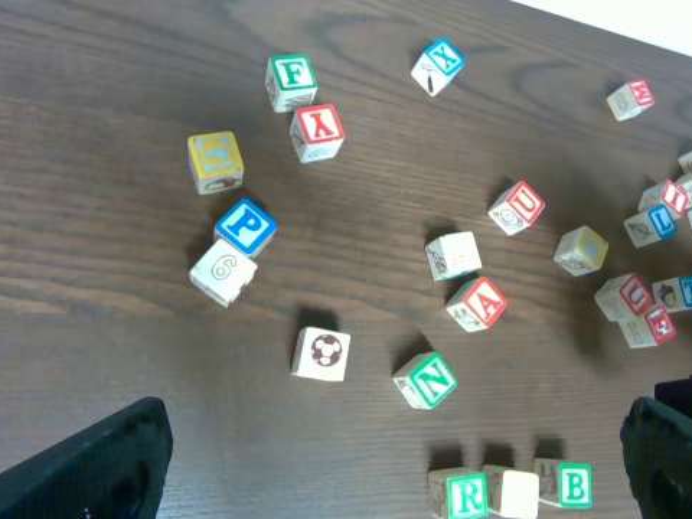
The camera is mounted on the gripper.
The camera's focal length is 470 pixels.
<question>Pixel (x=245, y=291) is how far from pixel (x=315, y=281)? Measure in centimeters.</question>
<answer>5.0</answer>
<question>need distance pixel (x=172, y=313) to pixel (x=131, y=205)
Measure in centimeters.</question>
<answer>7.9</answer>
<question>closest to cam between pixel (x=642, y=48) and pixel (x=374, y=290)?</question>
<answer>pixel (x=374, y=290)</answer>
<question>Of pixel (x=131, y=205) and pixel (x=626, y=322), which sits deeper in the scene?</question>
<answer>pixel (x=626, y=322)</answer>
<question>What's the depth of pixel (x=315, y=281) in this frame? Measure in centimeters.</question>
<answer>35.0</answer>
